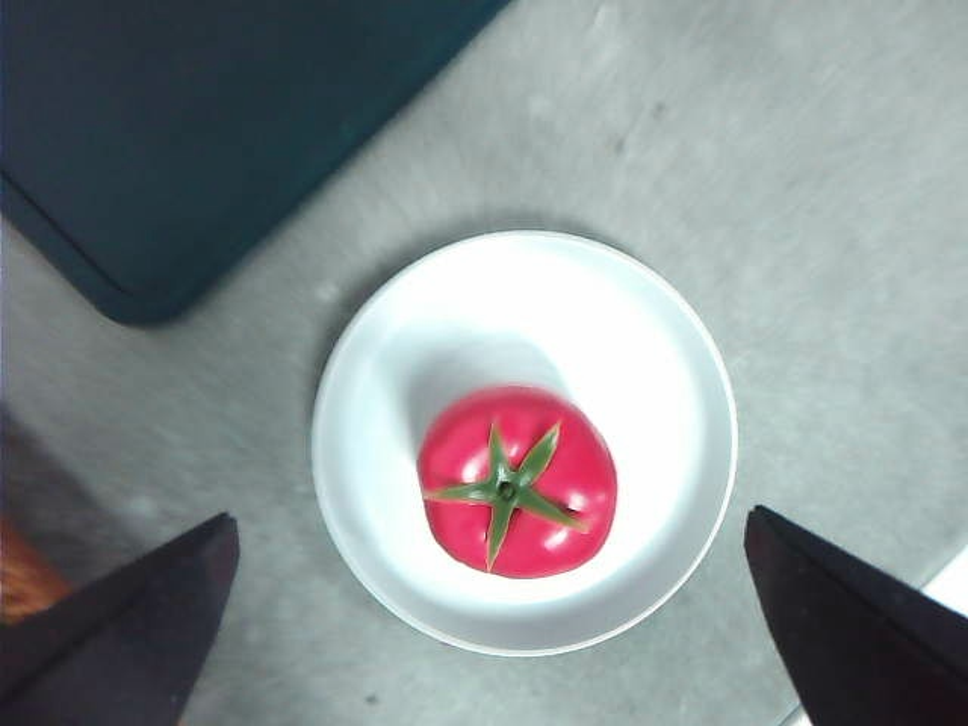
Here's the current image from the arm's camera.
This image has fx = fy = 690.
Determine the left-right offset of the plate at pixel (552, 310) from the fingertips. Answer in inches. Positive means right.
1.0
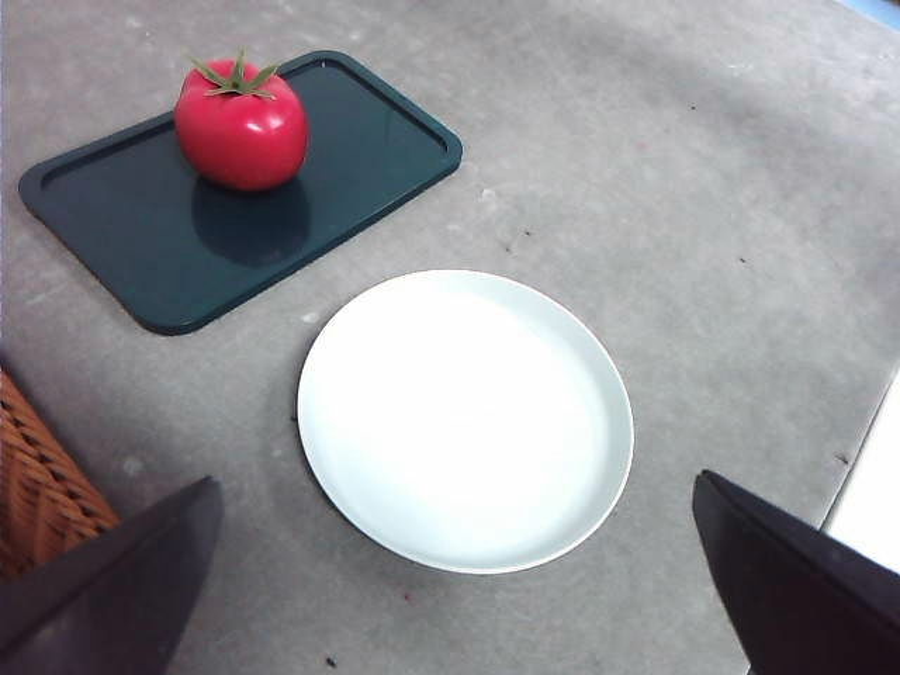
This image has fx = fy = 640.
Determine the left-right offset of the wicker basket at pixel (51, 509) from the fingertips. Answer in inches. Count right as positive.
-6.2
